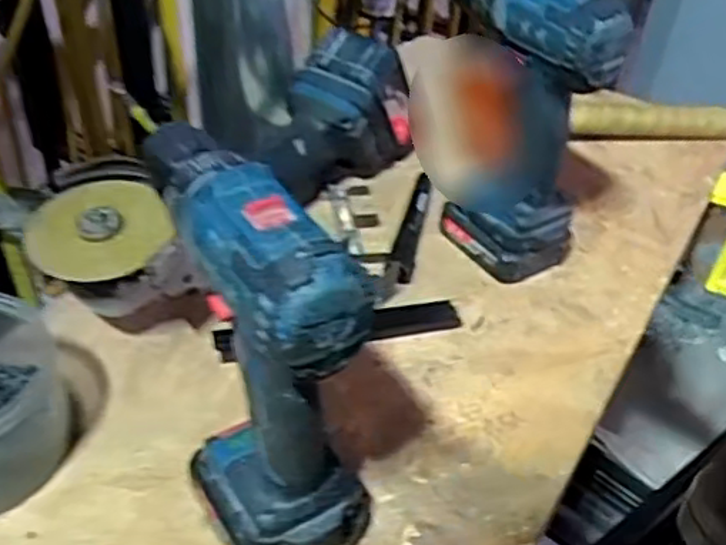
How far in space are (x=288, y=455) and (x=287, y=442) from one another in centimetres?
1.1

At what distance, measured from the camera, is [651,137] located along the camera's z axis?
79.5 cm

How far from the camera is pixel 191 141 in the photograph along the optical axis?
1.231ft

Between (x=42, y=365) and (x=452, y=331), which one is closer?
(x=42, y=365)

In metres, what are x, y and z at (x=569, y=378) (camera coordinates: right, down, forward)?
(0.142, 0.074, 0.554)

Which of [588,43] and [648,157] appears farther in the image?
[648,157]

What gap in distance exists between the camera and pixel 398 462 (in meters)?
0.490

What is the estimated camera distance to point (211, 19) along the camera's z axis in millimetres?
714

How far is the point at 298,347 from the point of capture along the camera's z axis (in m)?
0.300

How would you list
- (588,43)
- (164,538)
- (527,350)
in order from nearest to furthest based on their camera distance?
(164,538), (588,43), (527,350)

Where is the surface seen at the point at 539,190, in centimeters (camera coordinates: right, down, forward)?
(12.9, -6.0, 59.4)

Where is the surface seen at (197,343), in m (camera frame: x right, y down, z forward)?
(-0.116, 0.049, 0.554)

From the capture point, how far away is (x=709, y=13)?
141.6 cm

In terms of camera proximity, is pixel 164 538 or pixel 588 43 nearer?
pixel 164 538

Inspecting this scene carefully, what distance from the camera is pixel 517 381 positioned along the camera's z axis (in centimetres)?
54.8

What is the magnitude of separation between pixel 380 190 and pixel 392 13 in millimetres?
573

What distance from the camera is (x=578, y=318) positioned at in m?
0.603

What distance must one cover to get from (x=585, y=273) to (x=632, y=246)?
0.209 feet

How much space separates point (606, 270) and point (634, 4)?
1.773 metres

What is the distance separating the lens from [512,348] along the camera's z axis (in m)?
0.572

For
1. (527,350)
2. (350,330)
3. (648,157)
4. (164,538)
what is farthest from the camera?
(648,157)

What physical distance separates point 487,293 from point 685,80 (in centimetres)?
102.7

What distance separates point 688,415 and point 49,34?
1986 millimetres
